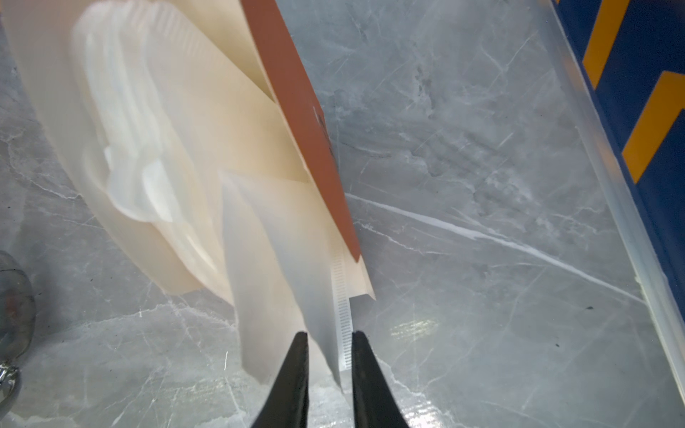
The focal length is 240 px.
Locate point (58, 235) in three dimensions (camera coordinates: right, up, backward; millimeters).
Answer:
(-211, -21, -184)

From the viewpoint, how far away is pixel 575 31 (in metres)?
0.22

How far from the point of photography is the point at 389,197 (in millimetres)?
170

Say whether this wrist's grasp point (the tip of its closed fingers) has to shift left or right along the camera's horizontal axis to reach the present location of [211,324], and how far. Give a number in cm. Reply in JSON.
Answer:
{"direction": "left", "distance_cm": 8.6}

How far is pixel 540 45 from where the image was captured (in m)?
0.17

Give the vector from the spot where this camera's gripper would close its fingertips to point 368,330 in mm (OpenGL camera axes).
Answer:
(24, -28, -69)

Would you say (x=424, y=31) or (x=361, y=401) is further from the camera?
(x=424, y=31)

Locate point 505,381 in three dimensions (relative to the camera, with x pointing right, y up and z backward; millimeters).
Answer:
(111, -106, -156)

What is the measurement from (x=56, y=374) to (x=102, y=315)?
0.166 feet

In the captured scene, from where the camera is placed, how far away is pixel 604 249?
0.522ft

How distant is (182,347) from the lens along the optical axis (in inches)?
6.71

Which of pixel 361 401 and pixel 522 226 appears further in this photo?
pixel 522 226

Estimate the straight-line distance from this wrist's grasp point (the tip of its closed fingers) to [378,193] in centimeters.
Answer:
10.2

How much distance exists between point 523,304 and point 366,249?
109mm

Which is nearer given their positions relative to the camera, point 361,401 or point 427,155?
point 361,401

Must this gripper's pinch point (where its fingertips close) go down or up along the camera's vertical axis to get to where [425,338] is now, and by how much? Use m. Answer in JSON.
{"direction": "down", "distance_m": 0.032}

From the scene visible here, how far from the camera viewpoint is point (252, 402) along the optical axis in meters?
0.16

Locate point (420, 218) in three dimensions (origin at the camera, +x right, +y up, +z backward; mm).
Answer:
(60, -8, -168)

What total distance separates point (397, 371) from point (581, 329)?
12.1 centimetres

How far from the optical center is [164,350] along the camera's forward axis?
0.561 ft

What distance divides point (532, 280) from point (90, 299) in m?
0.31

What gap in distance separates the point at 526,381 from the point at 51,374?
12.97 inches

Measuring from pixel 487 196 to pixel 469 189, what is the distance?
0.01 meters

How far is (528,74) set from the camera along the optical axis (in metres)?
0.17

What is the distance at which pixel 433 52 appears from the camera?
0.18 m
